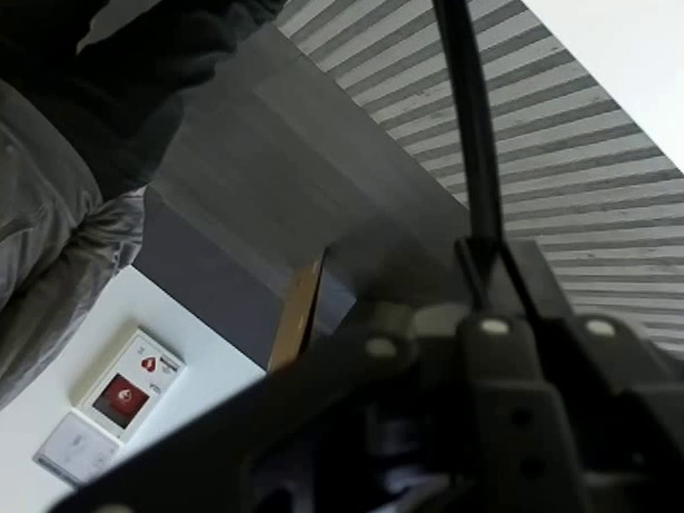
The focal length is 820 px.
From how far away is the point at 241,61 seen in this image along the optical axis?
8.961 ft

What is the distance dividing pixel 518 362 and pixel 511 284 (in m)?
0.031

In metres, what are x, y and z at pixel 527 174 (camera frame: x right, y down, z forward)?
(0.516, -0.230, 2.246)

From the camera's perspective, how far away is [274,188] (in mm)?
3655

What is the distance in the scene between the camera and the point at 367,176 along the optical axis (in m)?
2.911

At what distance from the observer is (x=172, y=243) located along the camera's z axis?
16.431 feet

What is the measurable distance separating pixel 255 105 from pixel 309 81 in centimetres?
47.4

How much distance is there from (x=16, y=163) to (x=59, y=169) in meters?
0.055

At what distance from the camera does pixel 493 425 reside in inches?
3.79

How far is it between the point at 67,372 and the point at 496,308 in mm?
4947

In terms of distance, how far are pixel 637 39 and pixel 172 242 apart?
4763 millimetres

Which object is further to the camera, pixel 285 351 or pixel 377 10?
pixel 285 351

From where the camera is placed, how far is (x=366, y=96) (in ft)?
7.925

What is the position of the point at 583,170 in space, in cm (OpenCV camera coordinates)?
(61.7, -22.0, 206.6)

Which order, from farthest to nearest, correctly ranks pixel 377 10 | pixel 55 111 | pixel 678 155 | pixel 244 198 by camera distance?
pixel 244 198 > pixel 377 10 > pixel 55 111 > pixel 678 155

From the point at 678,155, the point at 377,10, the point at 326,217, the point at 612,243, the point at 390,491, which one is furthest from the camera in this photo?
the point at 326,217

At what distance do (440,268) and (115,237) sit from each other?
221.5 centimetres

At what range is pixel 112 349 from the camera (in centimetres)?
485.4

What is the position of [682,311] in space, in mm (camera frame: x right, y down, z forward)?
(992, 158, 2372)

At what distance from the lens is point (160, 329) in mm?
4953

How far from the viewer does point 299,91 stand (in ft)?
8.734

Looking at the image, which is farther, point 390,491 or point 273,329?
point 273,329

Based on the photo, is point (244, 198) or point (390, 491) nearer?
point (390, 491)
